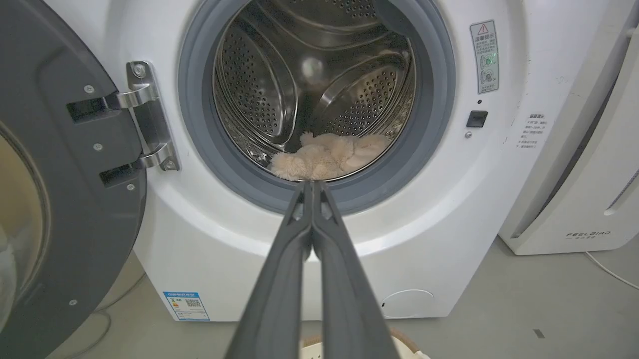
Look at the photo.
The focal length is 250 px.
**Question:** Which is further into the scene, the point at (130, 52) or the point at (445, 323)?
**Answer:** point at (445, 323)

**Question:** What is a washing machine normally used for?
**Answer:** It is used for washing clothes and other fabric items.

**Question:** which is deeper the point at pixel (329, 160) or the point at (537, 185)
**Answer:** point at (537, 185)

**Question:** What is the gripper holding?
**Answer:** Nothing that can be seen.

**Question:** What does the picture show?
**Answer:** A gripper points toward an open front-loading washing machine with a fluffy, pale item inside its metal drum.

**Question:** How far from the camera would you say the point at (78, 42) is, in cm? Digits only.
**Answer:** 21.8

